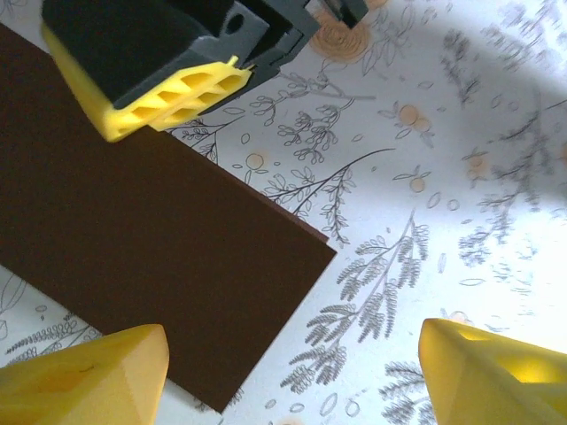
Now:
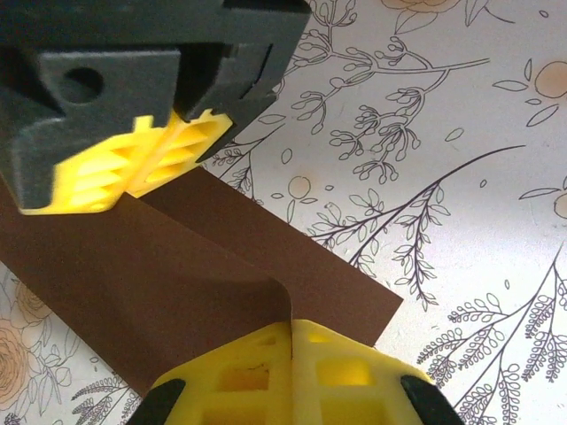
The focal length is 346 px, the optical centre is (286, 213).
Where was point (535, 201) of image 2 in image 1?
[401, 181]
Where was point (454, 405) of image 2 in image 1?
[359, 310]
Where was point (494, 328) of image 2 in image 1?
[382, 257]
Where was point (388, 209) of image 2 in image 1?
[317, 181]
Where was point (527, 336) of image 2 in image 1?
[399, 261]
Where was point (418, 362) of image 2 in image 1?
[337, 283]
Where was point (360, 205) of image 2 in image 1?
[298, 177]
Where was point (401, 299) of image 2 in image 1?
[327, 241]
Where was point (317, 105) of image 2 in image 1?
[269, 107]
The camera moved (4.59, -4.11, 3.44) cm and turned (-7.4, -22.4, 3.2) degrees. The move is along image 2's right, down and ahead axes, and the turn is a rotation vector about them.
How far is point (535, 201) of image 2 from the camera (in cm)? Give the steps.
Same point in image 1: (401, 181)
Lens distortion: small
Corrected for the turn = (401, 181) rotated by (7.4, 22.4, -3.2) degrees = (586, 107)
Parallax in y = 107 - 201 = -94 px
Pixels from centre = 107 - 213 = -106 px
Depth = (focal length · move down - pixels from centre · move ahead) / parallax = (346 · (-4.11) - (-106) · 3.44) / (-94) = (-1422.06 - (-364.64)) / (-94) = -1057.42 / (-94) = 11.2 cm
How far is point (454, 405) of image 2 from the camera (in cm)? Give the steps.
Same point in image 1: (359, 310)
Lens distortion: small
Corrected for the turn = (359, 310) rotated by (7.4, 22.4, -3.2) degrees = (523, 267)
Parallax in y = 267 - 405 = -138 px
Pixels from centre = 267 - 213 = 54 px
Depth = (focal length · move down - pixels from centre · move ahead) / parallax = (346 · (-4.11) - 54 · 3.44) / (-138) = (-1422.06 - 185.76) / (-138) = -1607.82 / (-138) = 11.7 cm
